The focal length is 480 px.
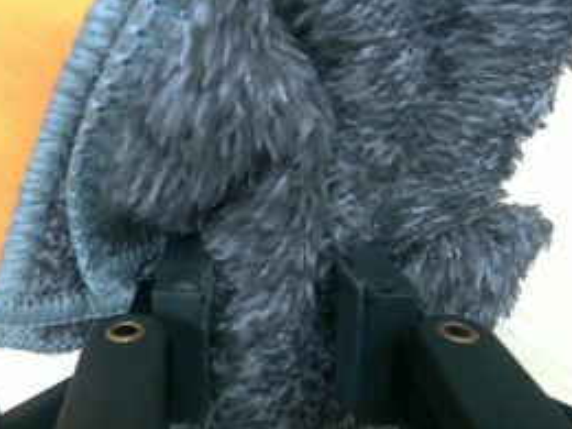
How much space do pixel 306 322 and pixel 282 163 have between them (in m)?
0.028

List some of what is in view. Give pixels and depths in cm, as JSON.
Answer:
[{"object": "bunched grey fluffy cloth", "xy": [276, 181], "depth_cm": 7.9}]

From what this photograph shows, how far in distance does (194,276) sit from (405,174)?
4.4 cm

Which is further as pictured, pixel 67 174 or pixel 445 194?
pixel 445 194

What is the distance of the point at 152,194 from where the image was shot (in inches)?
2.93

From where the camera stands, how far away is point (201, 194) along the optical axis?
0.078 m

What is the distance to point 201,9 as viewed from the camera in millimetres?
67

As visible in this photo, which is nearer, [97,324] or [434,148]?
[97,324]

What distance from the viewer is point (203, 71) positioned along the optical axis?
69 millimetres

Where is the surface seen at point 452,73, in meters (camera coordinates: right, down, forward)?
(0.028, -0.024, 0.088)

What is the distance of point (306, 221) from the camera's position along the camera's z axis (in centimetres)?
8.1

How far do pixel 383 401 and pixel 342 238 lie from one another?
0.028 meters

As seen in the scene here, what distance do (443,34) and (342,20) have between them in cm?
1.9

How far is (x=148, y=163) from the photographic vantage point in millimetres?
73

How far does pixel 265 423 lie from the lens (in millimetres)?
83

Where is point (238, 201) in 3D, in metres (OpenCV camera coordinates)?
(-0.008, -0.002, 0.080)

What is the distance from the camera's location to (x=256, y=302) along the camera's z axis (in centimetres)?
8.0

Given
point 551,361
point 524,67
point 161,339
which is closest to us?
point 161,339
